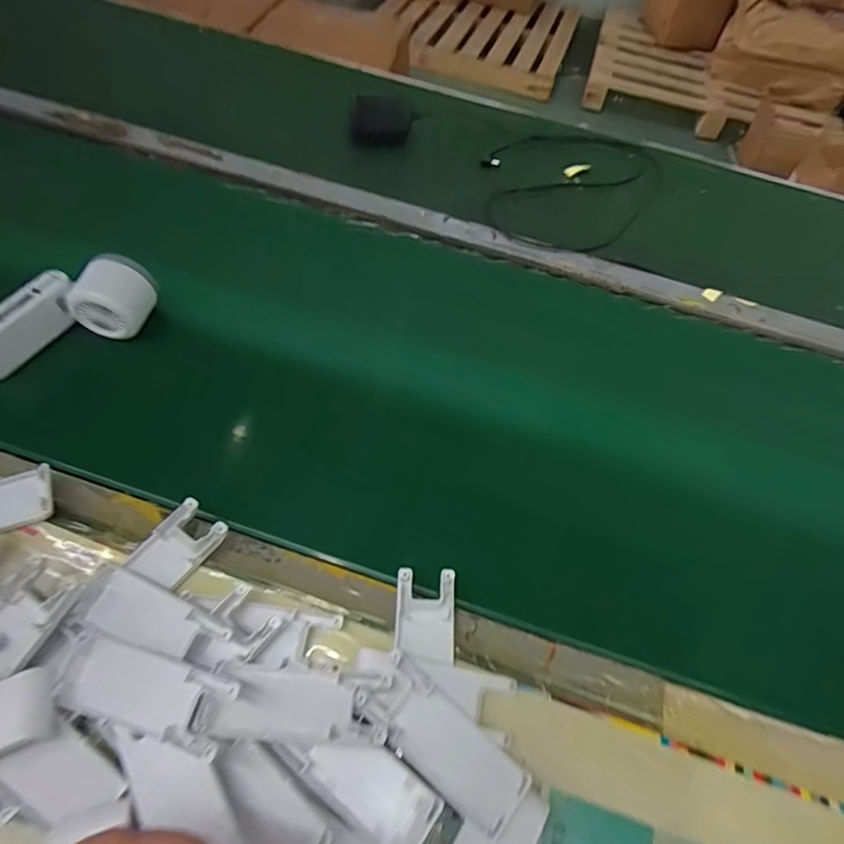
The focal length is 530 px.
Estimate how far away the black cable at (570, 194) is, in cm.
71.6
